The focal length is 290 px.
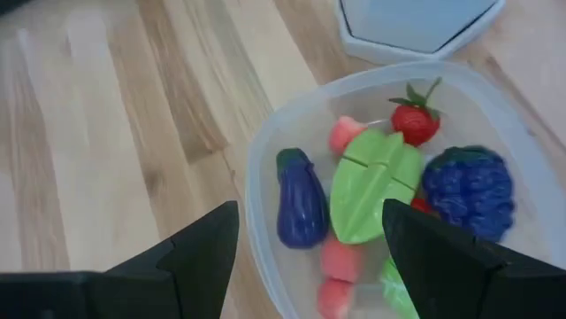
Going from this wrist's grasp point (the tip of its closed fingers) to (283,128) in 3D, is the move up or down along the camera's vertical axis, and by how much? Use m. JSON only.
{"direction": "up", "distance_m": 0.041}

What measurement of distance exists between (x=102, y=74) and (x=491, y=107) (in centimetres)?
34.3

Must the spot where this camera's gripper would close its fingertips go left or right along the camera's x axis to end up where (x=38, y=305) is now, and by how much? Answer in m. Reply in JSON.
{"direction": "left", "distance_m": 0.042}

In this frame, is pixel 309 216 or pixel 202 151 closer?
pixel 309 216

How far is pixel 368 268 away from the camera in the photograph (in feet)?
0.588

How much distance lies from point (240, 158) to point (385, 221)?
159 mm

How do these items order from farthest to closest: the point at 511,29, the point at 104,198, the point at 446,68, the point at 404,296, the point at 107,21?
the point at 107,21 → the point at 104,198 → the point at 511,29 → the point at 446,68 → the point at 404,296

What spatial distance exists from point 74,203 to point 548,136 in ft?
1.285

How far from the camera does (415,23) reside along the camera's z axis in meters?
0.187

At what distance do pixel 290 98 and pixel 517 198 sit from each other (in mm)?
172

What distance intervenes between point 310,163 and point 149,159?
0.152m

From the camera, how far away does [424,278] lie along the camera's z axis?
0.261 feet

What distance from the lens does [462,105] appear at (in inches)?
7.33

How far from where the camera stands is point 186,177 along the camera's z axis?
250 mm

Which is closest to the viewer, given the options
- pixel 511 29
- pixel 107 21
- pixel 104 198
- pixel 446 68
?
pixel 446 68

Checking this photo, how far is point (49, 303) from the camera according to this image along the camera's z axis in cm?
3.6

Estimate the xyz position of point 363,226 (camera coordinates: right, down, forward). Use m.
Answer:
(0.047, 0.038, 0.170)

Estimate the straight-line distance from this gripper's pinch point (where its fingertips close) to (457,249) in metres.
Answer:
0.052

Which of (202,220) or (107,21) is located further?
(107,21)

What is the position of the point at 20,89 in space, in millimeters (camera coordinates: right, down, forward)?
(-290, -80, 314)

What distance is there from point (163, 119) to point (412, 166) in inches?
8.57

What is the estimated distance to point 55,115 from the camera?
296 mm

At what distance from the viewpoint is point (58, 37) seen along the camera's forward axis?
323 millimetres

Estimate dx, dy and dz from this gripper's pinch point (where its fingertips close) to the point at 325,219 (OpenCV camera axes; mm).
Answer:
(16, 19, 80)

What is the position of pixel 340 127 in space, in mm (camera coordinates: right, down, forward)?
(40, -24, 202)

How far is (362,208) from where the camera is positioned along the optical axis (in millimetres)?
172
